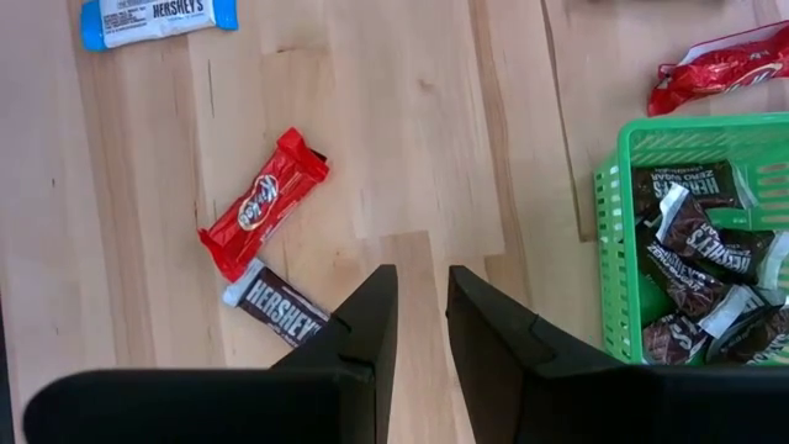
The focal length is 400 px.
> Judging by the camera image, is 'the gripper is not to the right of the red candy located at (294,172)' true or false?
false
> Turn the image a quarter turn counterclockwise. Which of the dark brown candy located at (261,294) or the red candy located at (294,172) would then be further left?
the red candy
> Would a small rightward step of the gripper, as seen by the wrist camera, shrink its side-to-side gap to the dark brown candy located at (261,294)?
no
